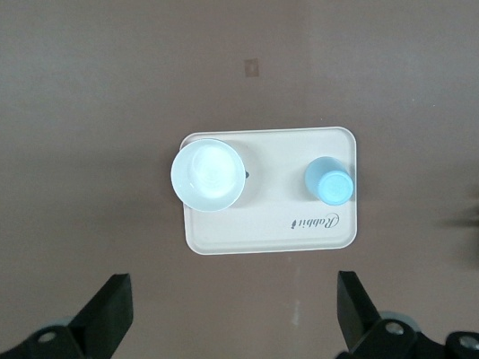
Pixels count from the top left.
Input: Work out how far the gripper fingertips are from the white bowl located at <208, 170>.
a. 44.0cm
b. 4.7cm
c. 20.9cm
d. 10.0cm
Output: a. 44.0cm
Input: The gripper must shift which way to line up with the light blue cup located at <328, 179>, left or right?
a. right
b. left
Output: a. right
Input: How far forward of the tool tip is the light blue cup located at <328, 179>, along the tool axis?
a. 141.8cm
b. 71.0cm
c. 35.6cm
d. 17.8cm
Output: c. 35.6cm
